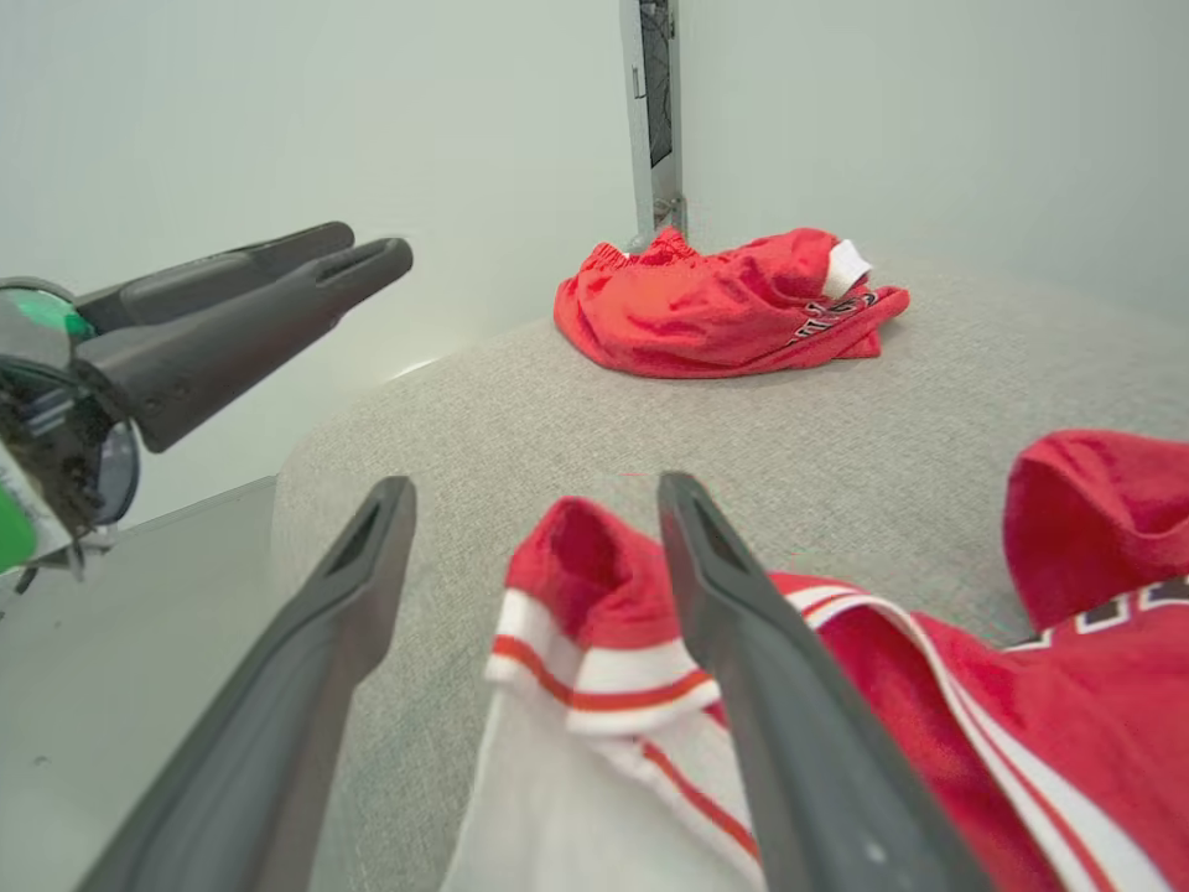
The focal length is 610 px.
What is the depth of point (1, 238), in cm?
62.6
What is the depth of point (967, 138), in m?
0.622
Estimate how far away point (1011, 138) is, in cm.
58.7
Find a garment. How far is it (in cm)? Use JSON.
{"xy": [764, 307], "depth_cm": 30.6}
